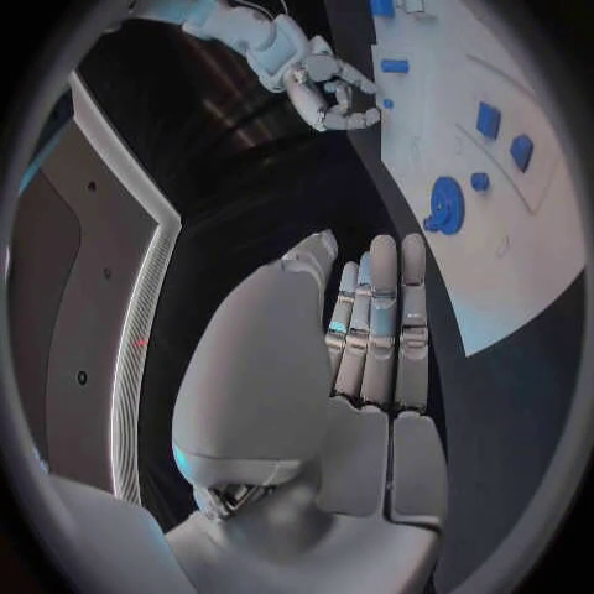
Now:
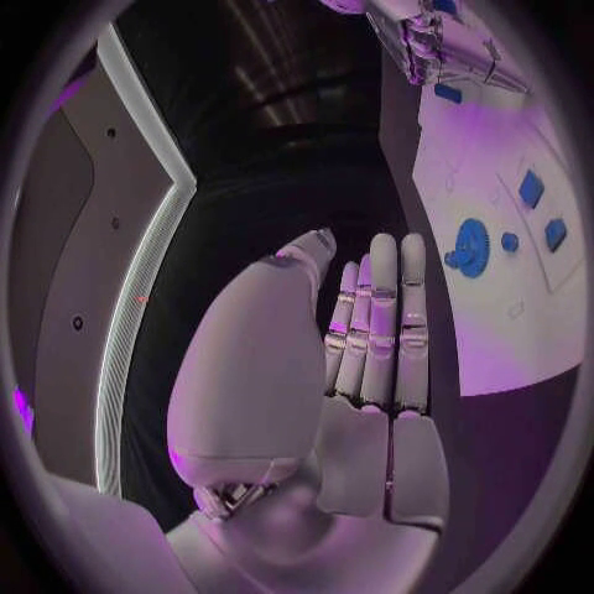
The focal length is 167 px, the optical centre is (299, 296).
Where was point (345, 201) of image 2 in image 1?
[325, 203]
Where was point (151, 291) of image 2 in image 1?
[151, 331]
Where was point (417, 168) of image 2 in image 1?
[384, 150]
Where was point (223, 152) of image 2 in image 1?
[203, 184]
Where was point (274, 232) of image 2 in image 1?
[260, 249]
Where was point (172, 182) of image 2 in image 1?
[157, 223]
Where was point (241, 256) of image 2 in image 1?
[233, 280]
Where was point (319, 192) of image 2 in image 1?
[299, 201]
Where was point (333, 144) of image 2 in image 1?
[306, 152]
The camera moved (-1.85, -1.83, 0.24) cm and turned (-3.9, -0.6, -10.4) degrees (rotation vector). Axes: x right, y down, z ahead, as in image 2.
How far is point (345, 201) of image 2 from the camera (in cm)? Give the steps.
Match in image 1: (325, 203)
Lens distortion: too large to triangulate
Depth by eye ≈ 69.2 cm
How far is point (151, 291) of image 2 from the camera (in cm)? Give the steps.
Match in image 1: (151, 331)
Lens distortion: too large to triangulate
Depth by eye ≈ 112.4 cm
